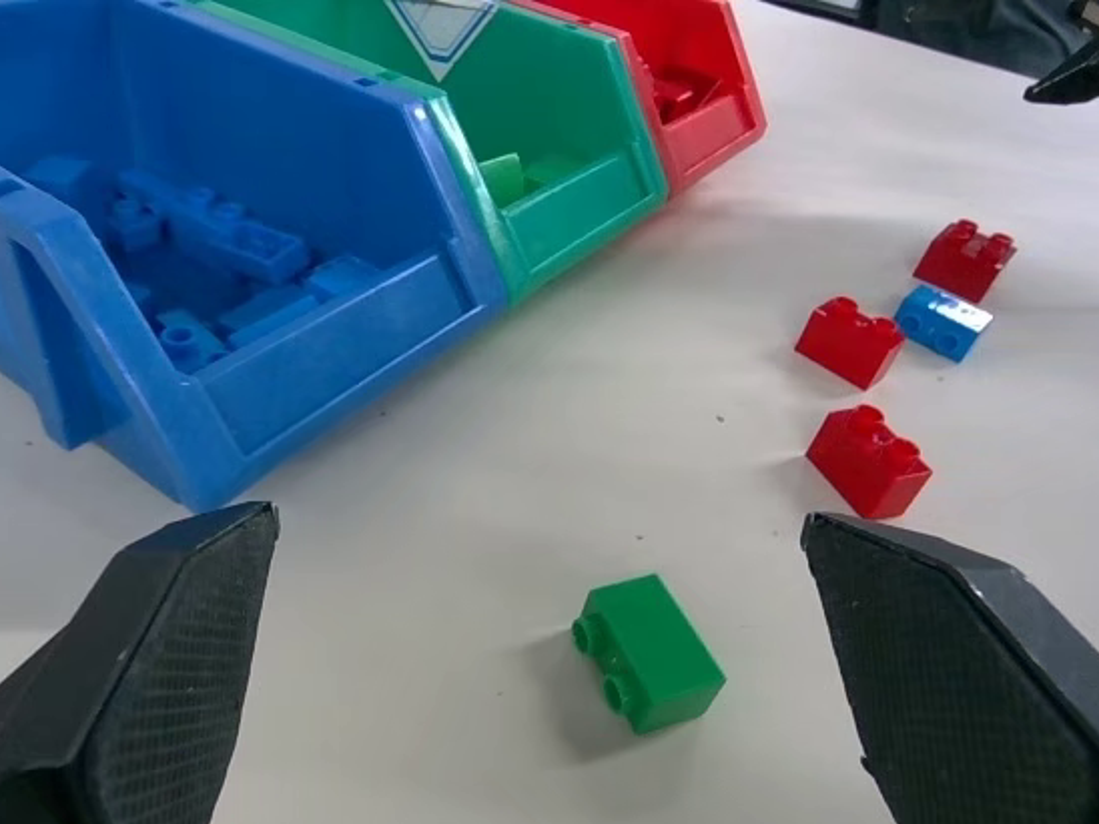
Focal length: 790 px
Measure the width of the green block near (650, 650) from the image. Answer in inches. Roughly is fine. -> 1 inch.
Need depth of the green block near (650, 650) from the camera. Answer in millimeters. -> 171 millimeters.
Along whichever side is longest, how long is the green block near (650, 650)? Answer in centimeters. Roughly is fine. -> 3 centimeters.
